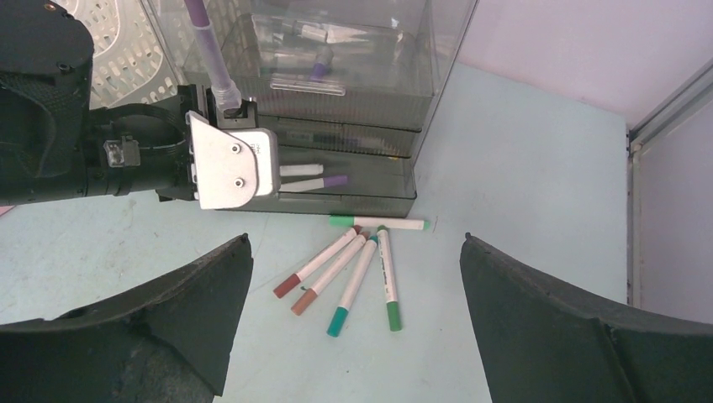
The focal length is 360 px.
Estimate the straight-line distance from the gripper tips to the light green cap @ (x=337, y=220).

29.3 cm

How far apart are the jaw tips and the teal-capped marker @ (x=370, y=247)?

27.8 cm

